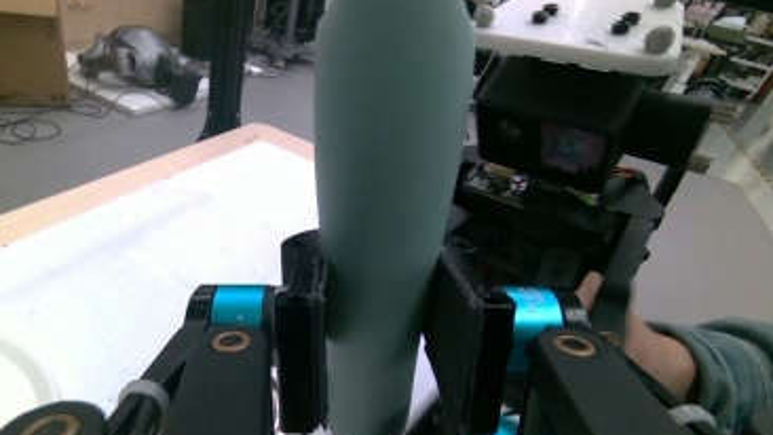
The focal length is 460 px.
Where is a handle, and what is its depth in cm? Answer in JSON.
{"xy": [389, 184], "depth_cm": 7.9}
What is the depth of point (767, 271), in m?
2.305
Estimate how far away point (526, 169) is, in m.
0.152
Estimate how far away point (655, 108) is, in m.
0.123
